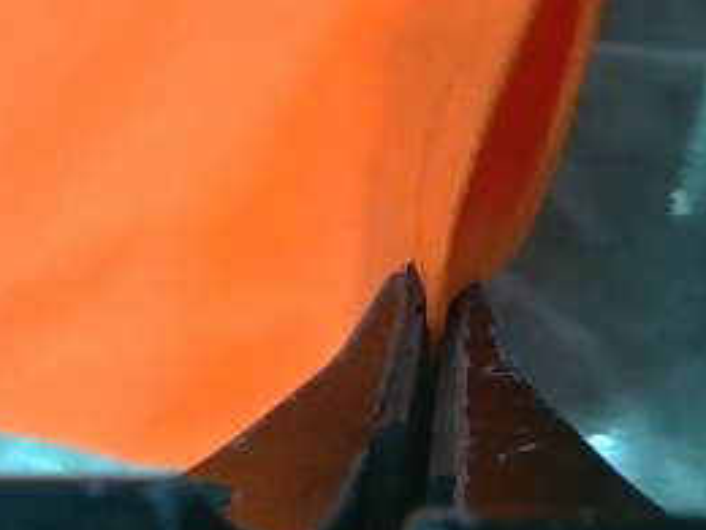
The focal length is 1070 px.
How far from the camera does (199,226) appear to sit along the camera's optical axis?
20.6cm

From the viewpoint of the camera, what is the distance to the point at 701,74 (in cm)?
16.3

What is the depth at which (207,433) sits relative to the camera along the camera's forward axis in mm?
212

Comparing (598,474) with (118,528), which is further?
(598,474)

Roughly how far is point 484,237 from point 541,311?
2.7 cm

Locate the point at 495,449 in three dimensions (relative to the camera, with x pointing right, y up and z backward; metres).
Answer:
(0.012, -0.015, -0.087)

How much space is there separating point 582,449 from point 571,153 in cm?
9.5

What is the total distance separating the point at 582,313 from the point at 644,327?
0.036 ft

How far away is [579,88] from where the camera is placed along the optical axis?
0.564ft

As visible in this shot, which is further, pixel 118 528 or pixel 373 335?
pixel 373 335

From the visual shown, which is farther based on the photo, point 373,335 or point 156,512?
point 373,335

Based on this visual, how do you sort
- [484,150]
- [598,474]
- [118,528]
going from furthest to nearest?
[484,150], [598,474], [118,528]

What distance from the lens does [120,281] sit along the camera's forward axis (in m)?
0.218

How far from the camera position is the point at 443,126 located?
0.171 m

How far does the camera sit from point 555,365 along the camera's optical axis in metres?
0.182

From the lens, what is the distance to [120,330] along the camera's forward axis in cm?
22.0

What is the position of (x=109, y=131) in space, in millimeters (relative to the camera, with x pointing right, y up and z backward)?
(-47, 26, -215)

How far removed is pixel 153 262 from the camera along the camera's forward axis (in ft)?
0.699

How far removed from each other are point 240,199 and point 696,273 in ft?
0.275

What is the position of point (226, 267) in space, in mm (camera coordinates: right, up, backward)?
(-23, 0, -204)

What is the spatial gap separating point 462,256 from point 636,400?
44 mm

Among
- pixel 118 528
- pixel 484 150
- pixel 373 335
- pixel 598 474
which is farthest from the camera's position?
pixel 484 150

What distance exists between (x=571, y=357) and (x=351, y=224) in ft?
0.145
